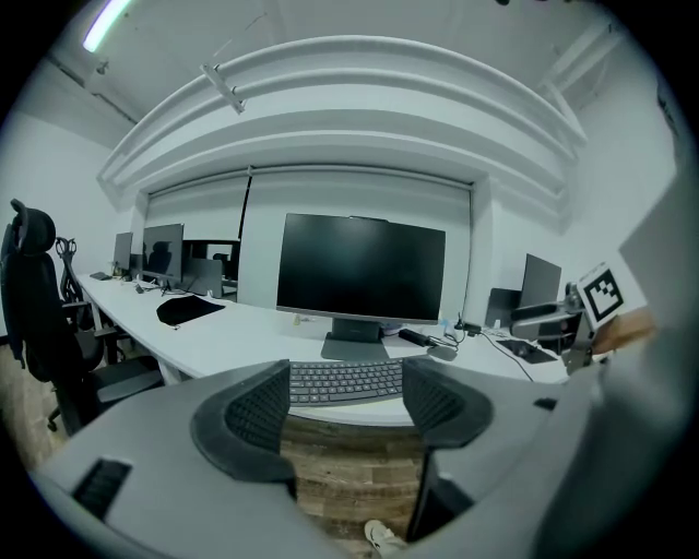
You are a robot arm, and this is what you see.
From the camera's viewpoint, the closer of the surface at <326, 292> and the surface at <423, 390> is the surface at <423, 390>.
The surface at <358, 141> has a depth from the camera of 33.7 inches.
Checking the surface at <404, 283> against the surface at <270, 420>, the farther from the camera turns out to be the surface at <404, 283>.
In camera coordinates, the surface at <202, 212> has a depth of 46.8 inches.
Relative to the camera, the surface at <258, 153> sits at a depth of 36.9 inches.
